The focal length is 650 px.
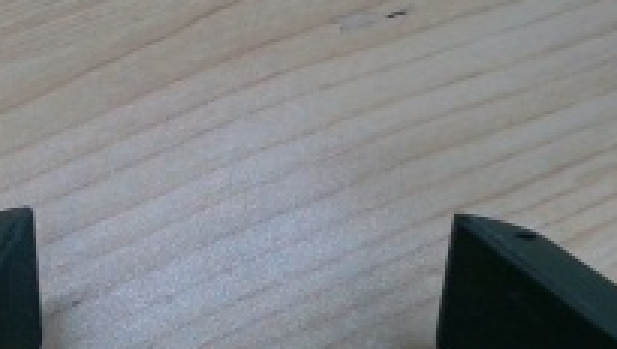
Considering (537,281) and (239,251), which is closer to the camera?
(537,281)

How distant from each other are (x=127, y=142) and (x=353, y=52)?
0.176 ft

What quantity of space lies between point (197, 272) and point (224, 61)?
0.162 ft

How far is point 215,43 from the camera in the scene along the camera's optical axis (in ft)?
0.46

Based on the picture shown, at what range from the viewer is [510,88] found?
0.489 feet

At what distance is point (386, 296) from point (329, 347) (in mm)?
14

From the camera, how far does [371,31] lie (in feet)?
0.50

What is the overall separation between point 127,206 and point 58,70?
3.6cm

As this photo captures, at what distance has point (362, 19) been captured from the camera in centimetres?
15.3

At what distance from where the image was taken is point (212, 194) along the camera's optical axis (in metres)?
0.12

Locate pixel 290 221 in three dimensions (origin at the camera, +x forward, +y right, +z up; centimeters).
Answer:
(12.0, -0.4, -0.9)

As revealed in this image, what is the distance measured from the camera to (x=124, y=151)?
121mm

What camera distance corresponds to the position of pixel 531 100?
0.486 feet

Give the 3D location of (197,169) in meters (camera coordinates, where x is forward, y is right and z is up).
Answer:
(0.122, -0.021, 0.001)

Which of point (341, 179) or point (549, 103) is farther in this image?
point (549, 103)

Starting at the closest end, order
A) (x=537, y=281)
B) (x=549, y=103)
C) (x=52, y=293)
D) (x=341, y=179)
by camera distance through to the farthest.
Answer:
(x=537, y=281) → (x=52, y=293) → (x=341, y=179) → (x=549, y=103)

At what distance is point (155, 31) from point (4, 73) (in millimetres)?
33

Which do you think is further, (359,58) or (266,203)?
(359,58)

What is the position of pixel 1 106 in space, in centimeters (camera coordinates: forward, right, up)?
(12.1, -6.0, 1.4)

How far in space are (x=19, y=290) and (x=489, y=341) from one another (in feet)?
0.20

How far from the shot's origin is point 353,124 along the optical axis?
0.14m

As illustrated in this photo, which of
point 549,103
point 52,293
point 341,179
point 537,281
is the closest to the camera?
point 537,281

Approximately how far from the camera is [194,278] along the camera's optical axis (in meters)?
0.11
